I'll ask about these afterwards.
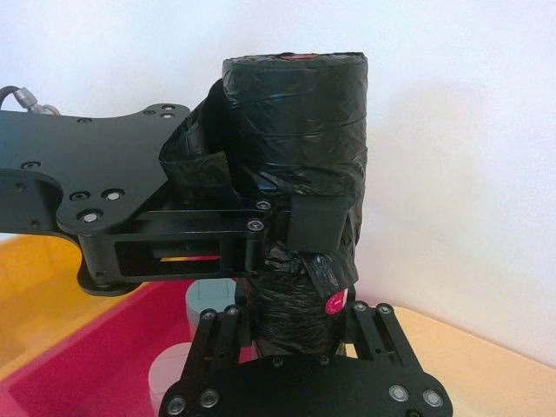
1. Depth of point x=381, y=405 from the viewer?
9.5 cm
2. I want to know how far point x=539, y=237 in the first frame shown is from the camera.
24.7 cm
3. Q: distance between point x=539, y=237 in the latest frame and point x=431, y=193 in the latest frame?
8.0 cm
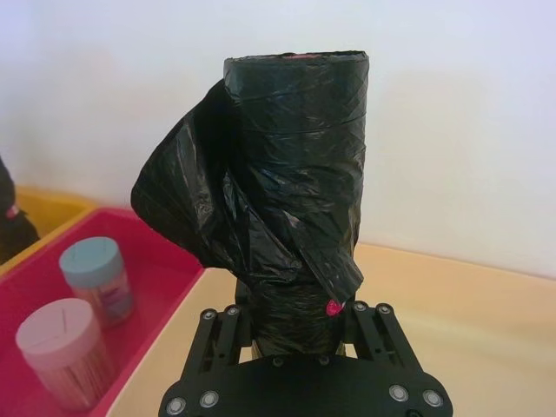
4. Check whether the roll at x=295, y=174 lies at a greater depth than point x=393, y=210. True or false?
false
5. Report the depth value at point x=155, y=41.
29.9 cm
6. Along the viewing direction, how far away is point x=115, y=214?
38.4 cm
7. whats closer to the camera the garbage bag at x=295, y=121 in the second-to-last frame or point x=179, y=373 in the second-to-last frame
the garbage bag at x=295, y=121 in the second-to-last frame
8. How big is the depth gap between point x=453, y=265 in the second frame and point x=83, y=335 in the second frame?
6.6 cm
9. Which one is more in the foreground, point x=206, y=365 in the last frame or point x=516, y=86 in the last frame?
point x=206, y=365 in the last frame
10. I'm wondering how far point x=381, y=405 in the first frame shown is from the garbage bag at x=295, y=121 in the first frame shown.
8.4 cm
